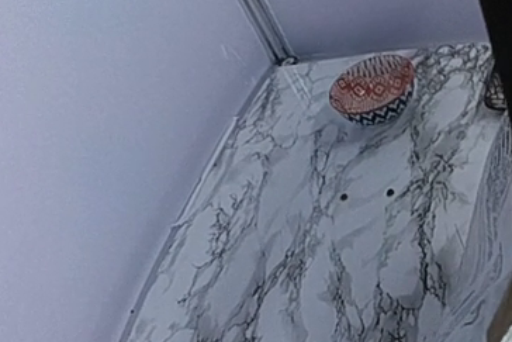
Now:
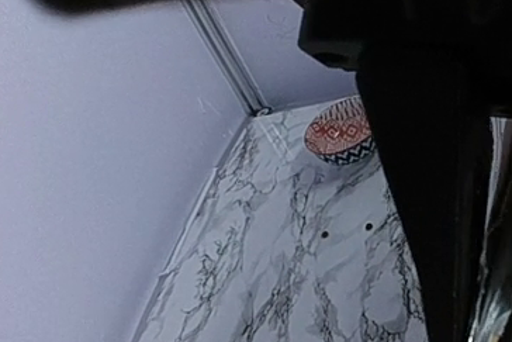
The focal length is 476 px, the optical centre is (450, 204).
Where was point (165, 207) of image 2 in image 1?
[181, 156]
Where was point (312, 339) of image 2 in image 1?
[324, 307]
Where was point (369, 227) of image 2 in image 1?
[390, 193]
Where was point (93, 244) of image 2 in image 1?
[105, 193]
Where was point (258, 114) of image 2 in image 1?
[283, 63]
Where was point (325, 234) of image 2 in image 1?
[344, 196]
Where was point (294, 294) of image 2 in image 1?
[308, 258]
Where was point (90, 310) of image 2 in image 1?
[100, 260]
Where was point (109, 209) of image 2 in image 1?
[123, 157]
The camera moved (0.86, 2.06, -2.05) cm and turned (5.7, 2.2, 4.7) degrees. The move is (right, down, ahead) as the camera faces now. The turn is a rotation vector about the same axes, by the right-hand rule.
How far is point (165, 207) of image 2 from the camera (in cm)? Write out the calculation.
Match in image 1: (181, 156)
Lens distortion: too large to triangulate
Depth ≈ 65.9 cm
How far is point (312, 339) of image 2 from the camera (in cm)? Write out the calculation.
Match in image 1: (324, 307)
Lens distortion: too large to triangulate
Depth ≈ 47.6 cm
